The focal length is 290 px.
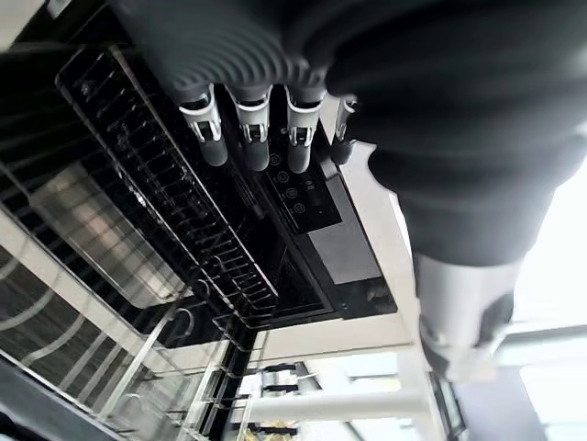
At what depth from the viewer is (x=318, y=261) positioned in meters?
0.44

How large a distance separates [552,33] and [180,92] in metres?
0.09

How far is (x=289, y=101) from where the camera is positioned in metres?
0.14

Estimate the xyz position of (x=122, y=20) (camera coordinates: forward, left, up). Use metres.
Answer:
(0.062, 0.039, 0.047)

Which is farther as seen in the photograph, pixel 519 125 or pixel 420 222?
pixel 420 222

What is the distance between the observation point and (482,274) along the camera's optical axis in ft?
0.22

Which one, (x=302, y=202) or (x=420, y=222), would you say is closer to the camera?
(x=420, y=222)

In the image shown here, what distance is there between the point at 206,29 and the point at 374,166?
0.159 feet

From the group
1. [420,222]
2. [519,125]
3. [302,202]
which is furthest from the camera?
[302,202]

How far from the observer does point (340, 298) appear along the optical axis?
0.48 meters

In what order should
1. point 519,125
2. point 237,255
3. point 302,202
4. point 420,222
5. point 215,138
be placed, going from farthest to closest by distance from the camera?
point 237,255, point 302,202, point 215,138, point 420,222, point 519,125

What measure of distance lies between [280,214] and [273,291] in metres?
0.18

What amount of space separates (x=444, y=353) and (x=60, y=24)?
46.3cm

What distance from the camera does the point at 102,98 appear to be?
0.36 metres

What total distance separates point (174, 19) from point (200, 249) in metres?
0.46

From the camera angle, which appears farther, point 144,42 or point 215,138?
point 215,138

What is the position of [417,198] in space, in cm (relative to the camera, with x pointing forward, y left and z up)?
(6.2, -2.6, 0.8)

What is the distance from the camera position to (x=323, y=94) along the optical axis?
121mm

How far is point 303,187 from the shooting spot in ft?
1.19

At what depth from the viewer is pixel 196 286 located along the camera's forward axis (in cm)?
53.8

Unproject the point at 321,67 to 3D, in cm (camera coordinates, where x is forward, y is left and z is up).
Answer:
(6.1, -0.5, 3.6)

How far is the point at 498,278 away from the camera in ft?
0.22

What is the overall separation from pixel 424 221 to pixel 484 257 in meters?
0.01
